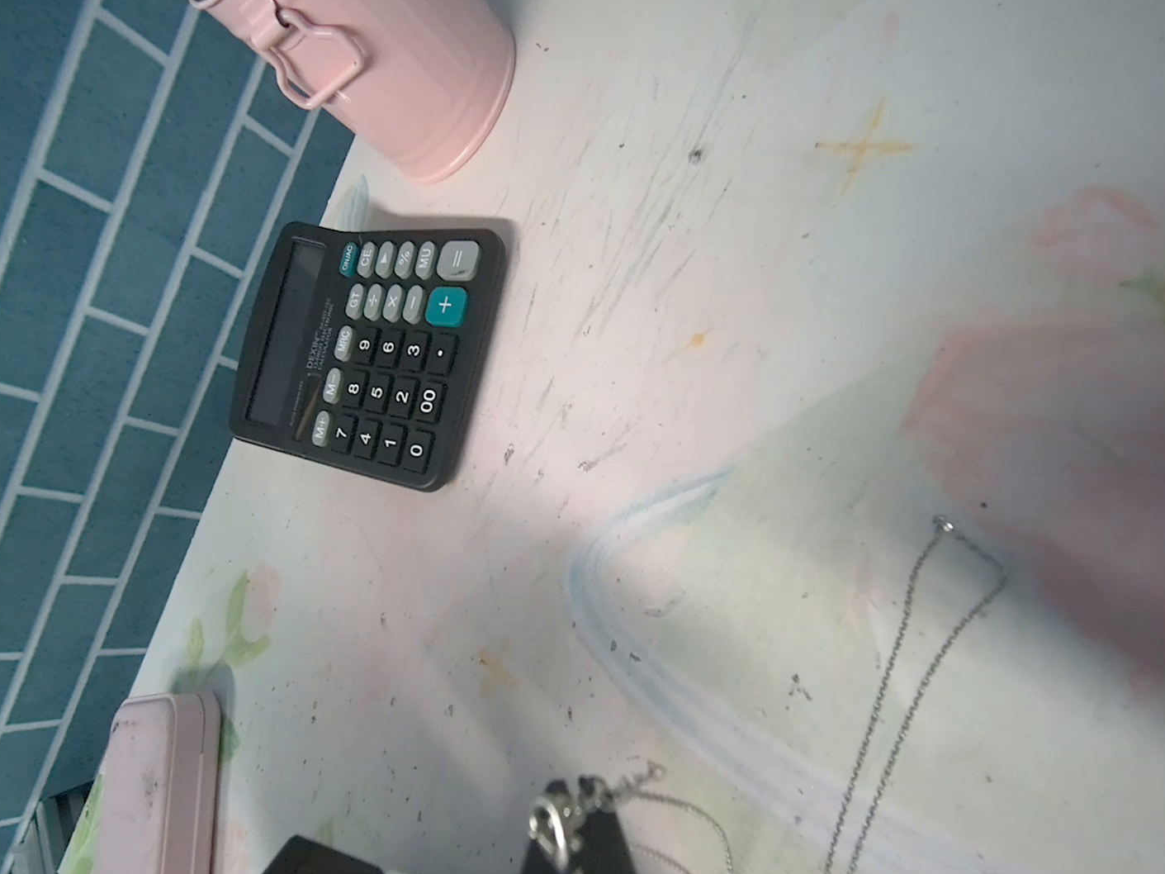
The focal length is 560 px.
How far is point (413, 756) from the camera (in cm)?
24.6
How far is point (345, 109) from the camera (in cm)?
26.8
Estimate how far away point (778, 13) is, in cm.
21.0
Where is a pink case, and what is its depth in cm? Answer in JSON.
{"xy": [393, 48], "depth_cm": 24.5}
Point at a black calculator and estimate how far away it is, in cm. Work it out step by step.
Location: (371, 320)
Opposite edges: (334, 466), (392, 232)
Apparent size = sqrt((392 - 334)**2 + (466 - 232)**2) = 241 px
Actual size ~ 11.6 cm
Distance = focal length * actual size / apparent size = 560 * 11.6 / 241 = 27.0 cm
